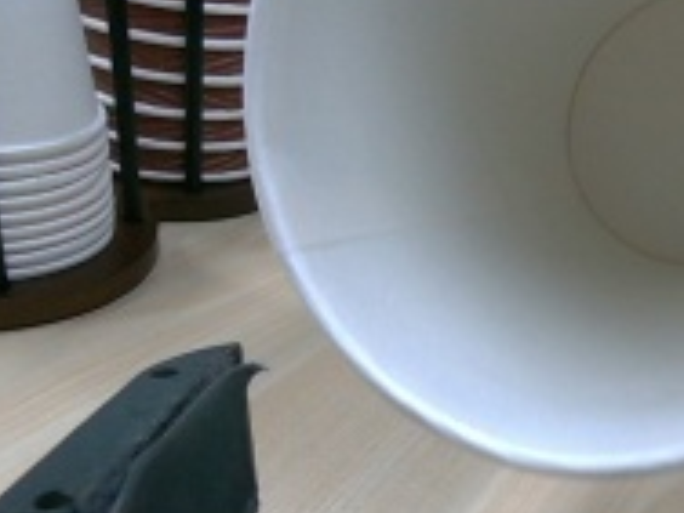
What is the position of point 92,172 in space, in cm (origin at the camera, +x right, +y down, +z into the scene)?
(-8.1, -2.7, 28.9)

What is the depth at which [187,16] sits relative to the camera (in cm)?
32.1

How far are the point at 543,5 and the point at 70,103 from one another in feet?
0.578

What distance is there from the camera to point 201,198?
0.355 metres

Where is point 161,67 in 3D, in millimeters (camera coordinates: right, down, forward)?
(-67, -72, 333)

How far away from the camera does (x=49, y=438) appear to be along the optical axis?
234mm

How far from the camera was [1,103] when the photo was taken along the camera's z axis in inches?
10.14

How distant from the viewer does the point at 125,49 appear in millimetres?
298

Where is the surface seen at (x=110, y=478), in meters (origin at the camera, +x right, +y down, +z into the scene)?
(-0.020, 0.020, 0.074)

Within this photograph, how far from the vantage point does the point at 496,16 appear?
143 mm

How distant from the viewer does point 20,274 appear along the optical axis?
0.919 feet

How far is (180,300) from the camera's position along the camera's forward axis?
30.2 centimetres

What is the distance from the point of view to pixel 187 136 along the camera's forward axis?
0.345 m
